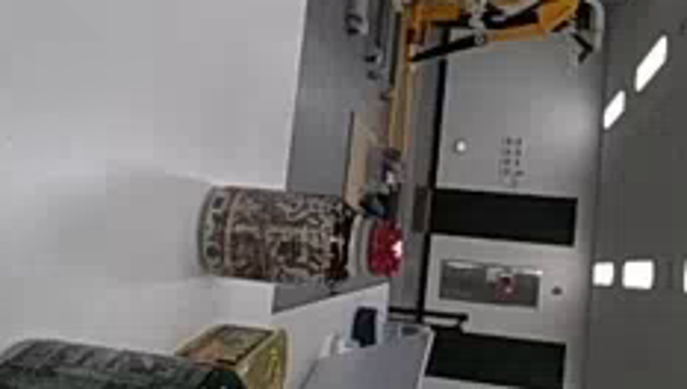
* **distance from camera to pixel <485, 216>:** 10.08 meters
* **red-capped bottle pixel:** <272, 234>
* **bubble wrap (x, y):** bubble wrap not found
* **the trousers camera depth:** no trousers in this image
